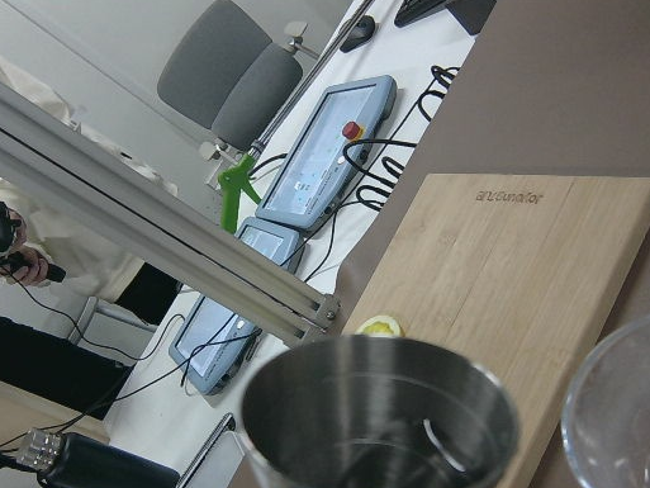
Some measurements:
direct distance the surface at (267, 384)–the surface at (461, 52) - 0.82 m
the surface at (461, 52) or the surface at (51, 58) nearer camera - The surface at (461, 52)
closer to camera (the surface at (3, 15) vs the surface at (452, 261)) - The surface at (452, 261)
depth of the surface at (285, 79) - 2.19 m
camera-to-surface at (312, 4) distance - 2.73 m
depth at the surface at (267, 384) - 0.22 m
